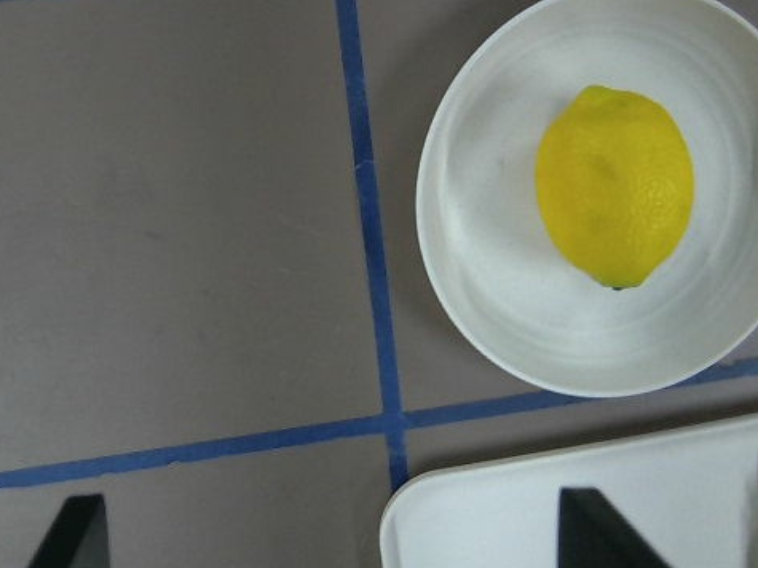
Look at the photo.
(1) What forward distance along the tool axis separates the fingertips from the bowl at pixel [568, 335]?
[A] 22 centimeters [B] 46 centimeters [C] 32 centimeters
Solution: A
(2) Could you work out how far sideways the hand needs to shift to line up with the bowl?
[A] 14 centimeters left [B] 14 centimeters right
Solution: B
